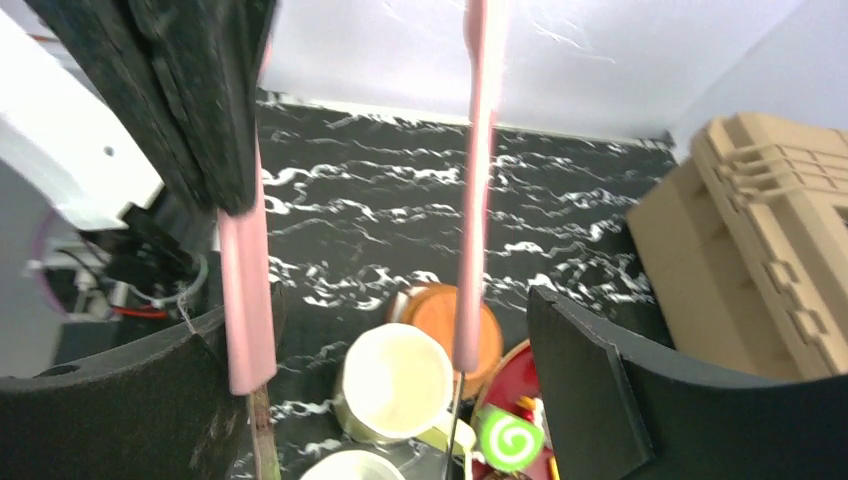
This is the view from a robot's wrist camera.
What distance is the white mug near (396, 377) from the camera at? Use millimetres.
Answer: 318 millimetres
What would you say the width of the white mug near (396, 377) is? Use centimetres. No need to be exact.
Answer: 8 centimetres
